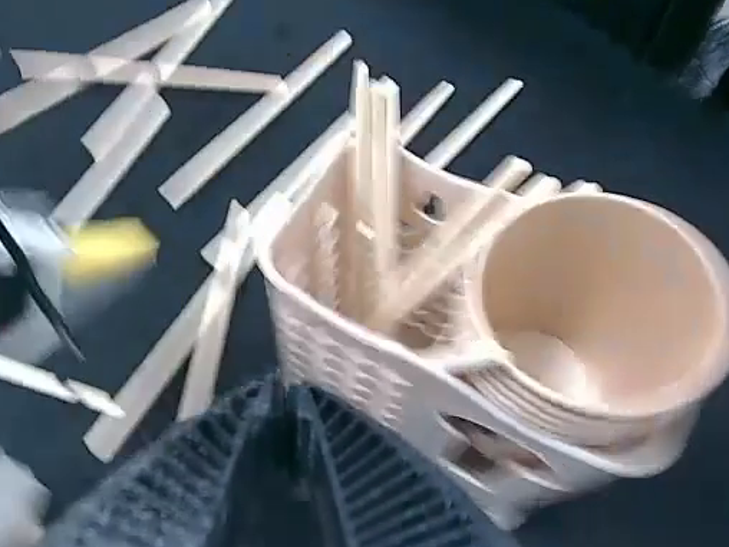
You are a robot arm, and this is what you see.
[request] Which has more distance from the camera: the beige perforated plastic basket near column 346, row 359 or the spot at pixel column 679, row 494?
[reply] The spot at pixel column 679, row 494.
[request] What is the distance between the camera and the spot at pixel column 71, row 352? Round it.
[reply] Approx. 37 cm.
[request] Could you estimate how far the cups near column 606, row 295 is from the camera? Round it.
[reply] Approx. 25 cm.
[request] At what distance from the camera does the spot at pixel column 685, row 455 appear? Round it.
[reply] Approx. 36 cm.
